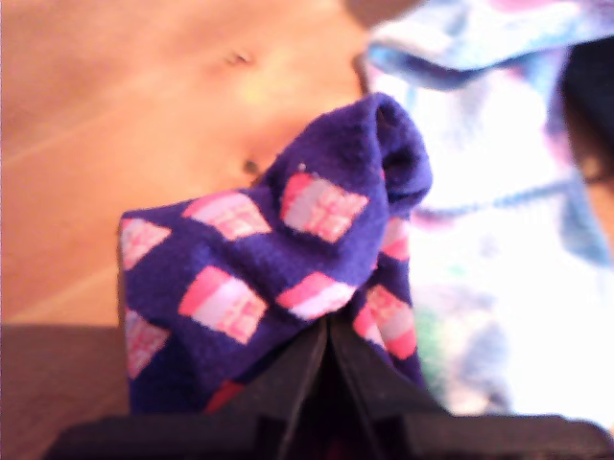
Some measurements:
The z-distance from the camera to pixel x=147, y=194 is 5.6 inches.
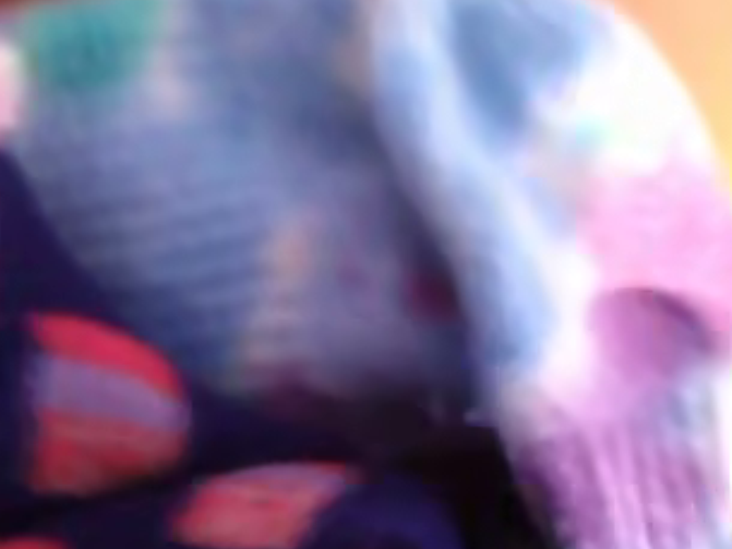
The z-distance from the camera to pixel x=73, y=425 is 5.3 inches.
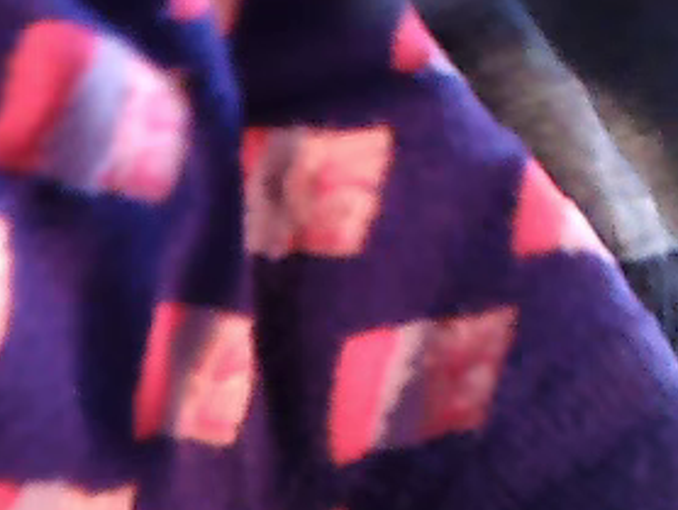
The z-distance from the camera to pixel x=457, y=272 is 5.0 inches.
